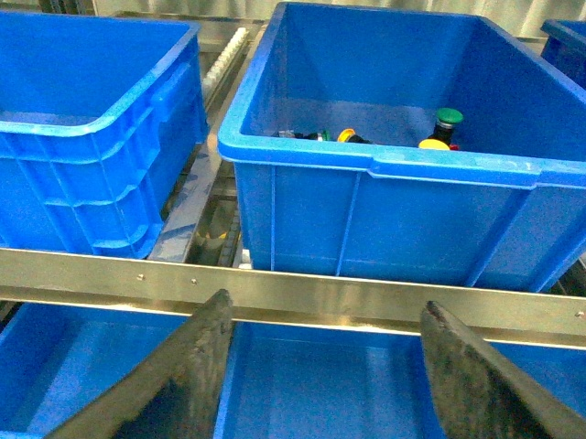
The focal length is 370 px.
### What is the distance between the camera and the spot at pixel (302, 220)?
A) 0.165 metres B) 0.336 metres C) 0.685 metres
B

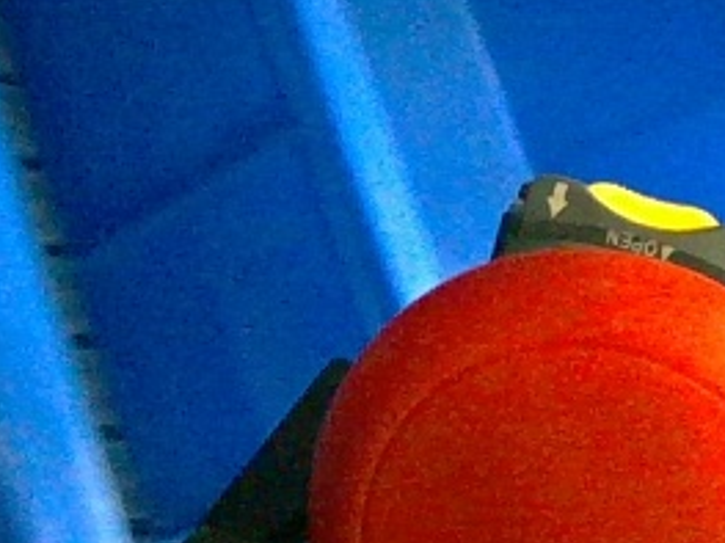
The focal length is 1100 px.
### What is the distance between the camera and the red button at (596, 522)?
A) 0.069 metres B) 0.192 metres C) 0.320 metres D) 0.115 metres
A

